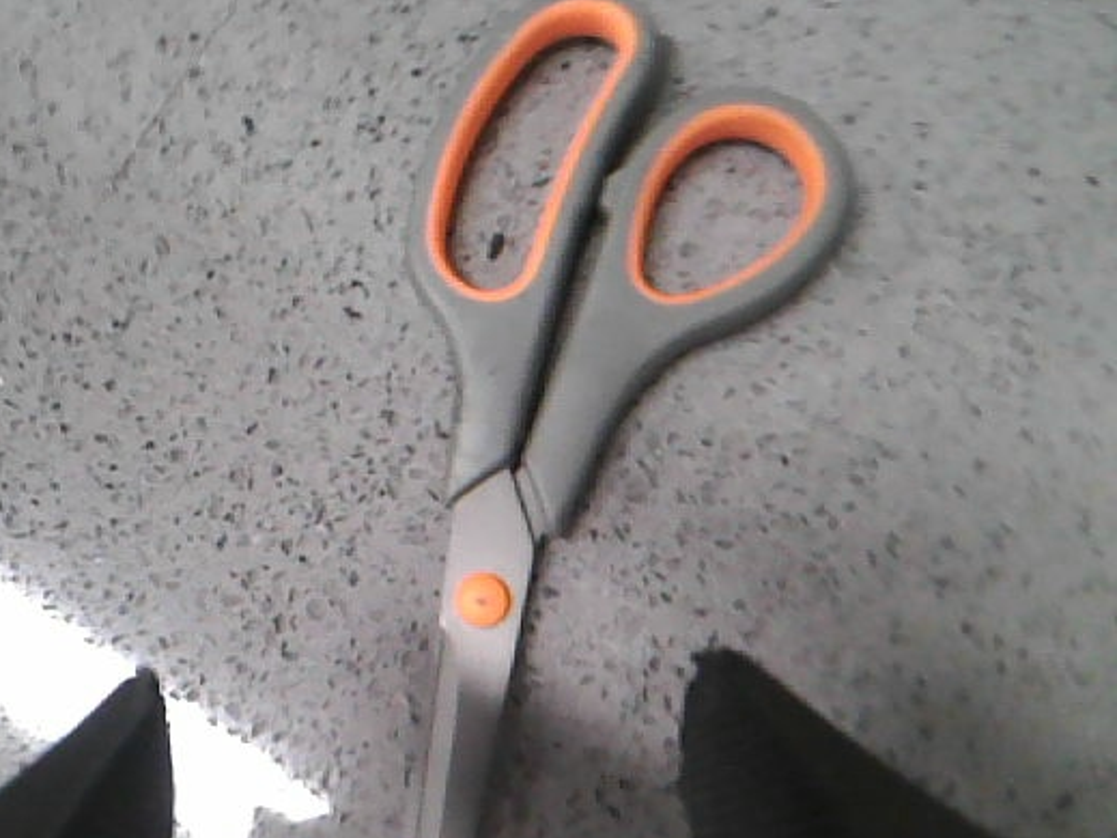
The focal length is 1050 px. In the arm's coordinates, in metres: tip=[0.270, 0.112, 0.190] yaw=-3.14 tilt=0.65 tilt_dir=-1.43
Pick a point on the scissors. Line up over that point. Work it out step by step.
Scissors: at (545, 386)
Where the gripper would land: (486, 749)
Offset right in the picture ≈ 0.014 m
Offset up in the picture ≈ 0.064 m
Picture right, in the arm's axes = (cos(yaw), sin(yaw)) = (cos(-3.14), sin(-3.14)) = (-1.000, -0.002)
Picture up, in the arm's axes = (-sin(yaw), cos(yaw)) = (0.002, -1.000)
Move = offset right × picture right + offset up × picture up = 0.014 × (-1.000, -0.002) + 0.064 × (0.002, -1.000) = (-0.014, -0.064) m
Goal = tip + move = (0.270, 0.112) + (-0.014, -0.064) = (0.256, 0.048) m
Distance to move = √((-0.014)² + (-0.064)²) = 0.066 m
Already lined up (within 0.02 m)? 0.066 ≥ 0.02, so no
